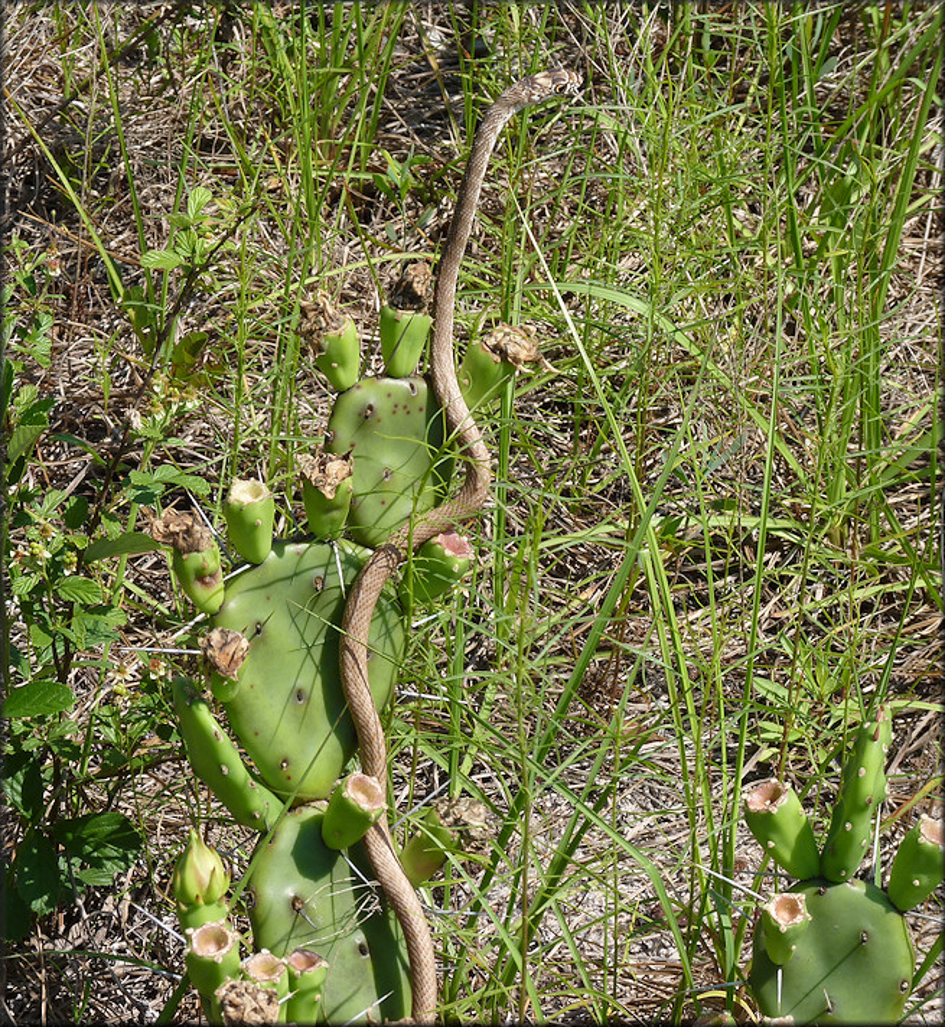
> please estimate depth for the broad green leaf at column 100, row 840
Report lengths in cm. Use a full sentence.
Looking through the camera, the broad green leaf at column 100, row 840 is about 101.1 cm away.
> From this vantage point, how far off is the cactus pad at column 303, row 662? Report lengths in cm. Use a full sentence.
Relative to the camera, the cactus pad at column 303, row 662 sits at a depth of 89.7 cm.
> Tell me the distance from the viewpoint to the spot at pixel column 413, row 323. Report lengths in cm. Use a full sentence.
In this image, the depth of the spot at pixel column 413, row 323 is roughly 92.8 cm.
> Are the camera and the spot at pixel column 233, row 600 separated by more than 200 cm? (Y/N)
N
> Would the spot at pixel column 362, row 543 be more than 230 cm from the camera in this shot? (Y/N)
N
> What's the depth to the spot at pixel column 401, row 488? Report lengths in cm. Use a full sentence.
The range from the camera to the spot at pixel column 401, row 488 is 93.4 cm.
